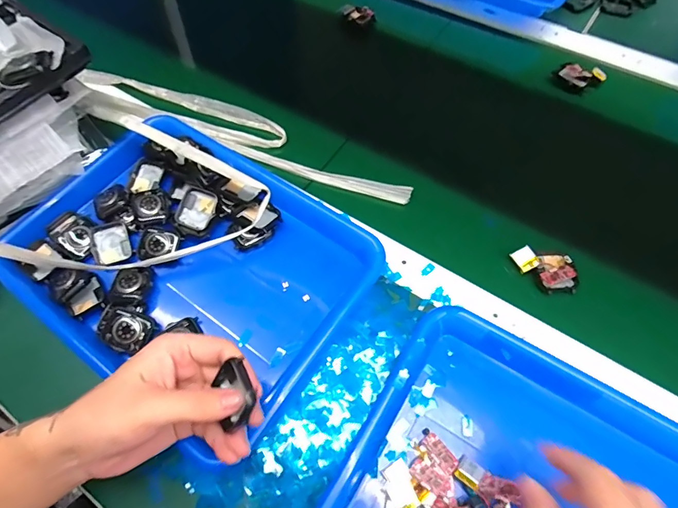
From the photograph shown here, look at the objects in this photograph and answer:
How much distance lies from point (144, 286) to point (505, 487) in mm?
354

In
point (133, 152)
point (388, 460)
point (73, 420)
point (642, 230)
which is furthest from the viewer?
point (642, 230)

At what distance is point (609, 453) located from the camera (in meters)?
0.349

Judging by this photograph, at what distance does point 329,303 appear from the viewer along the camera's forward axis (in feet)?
1.279

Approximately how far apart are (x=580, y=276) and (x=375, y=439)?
0.254 metres

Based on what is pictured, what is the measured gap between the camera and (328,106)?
2.010 feet

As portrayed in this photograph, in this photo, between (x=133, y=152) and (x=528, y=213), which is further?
(x=528, y=213)

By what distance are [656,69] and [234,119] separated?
21.69 inches

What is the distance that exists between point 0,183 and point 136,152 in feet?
0.443

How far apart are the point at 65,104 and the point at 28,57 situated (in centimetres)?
4.9

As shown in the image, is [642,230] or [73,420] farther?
[642,230]

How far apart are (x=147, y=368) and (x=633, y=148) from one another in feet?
2.253

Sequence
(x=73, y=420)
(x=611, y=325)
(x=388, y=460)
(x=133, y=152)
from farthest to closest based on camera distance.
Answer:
(x=133, y=152), (x=611, y=325), (x=388, y=460), (x=73, y=420)

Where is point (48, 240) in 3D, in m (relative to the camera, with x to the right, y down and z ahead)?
(-0.308, -0.014, 0.414)

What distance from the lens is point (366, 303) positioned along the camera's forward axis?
0.398 meters

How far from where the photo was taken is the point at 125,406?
0.790 ft

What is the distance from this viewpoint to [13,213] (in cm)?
42.2

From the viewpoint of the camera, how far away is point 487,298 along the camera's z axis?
0.406 metres

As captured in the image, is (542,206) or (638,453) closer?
(638,453)

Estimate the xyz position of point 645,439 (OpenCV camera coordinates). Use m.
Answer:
(0.237, 0.144, 0.335)

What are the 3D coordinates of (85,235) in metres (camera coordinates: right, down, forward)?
(-0.262, -0.019, 0.408)

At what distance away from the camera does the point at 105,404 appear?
0.804 ft

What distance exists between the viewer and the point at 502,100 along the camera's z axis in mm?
620
